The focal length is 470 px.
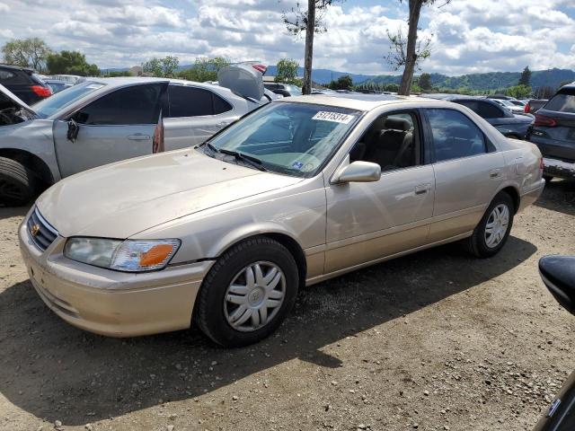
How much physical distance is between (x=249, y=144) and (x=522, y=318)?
2.54m

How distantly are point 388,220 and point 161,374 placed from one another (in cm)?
196

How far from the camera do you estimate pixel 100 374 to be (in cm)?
271

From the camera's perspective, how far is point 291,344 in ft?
10.2

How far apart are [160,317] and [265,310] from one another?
2.26 feet

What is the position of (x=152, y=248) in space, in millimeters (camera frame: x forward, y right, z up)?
(2562, -733, -178)

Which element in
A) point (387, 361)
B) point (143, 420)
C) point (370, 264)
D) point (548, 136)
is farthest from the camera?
point (548, 136)

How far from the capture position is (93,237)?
2617mm

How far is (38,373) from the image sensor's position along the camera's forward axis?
2695 mm

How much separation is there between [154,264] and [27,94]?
8375mm

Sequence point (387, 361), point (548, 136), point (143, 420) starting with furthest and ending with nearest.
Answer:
point (548, 136), point (387, 361), point (143, 420)

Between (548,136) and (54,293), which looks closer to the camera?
(54,293)

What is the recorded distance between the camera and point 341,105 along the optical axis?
3.77 m

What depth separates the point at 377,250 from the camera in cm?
368

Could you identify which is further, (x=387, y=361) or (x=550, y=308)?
(x=550, y=308)

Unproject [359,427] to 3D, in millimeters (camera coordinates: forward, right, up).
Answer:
(2453, 376, -1103)

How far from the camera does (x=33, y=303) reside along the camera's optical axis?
341 centimetres

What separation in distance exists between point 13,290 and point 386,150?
3.14 metres

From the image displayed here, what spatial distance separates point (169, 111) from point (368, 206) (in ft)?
11.5

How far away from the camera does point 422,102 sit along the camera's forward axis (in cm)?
409

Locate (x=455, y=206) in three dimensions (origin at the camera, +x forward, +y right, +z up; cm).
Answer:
(413, 146, 8)

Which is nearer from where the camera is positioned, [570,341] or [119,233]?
[119,233]

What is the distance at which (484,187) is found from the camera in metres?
4.34
